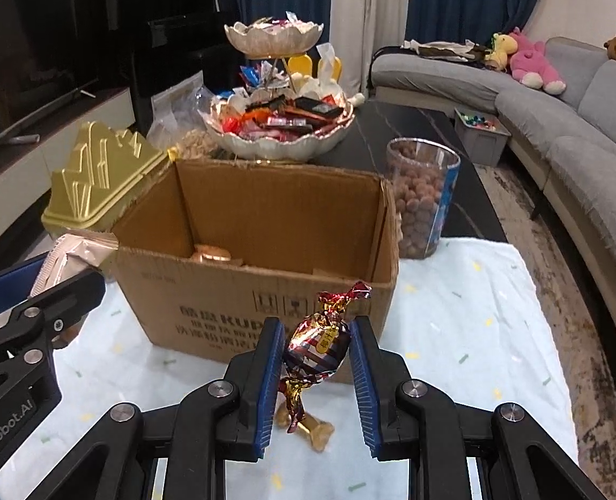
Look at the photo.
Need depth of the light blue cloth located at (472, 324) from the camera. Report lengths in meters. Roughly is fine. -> 0.35 meters
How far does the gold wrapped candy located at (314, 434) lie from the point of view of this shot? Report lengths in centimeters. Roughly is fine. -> 26 centimeters
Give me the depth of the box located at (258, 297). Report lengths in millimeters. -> 229 millimeters
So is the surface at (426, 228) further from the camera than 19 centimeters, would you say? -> yep
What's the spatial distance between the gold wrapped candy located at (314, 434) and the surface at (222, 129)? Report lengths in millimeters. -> 483 millimeters
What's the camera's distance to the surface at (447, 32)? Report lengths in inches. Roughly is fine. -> 79 inches
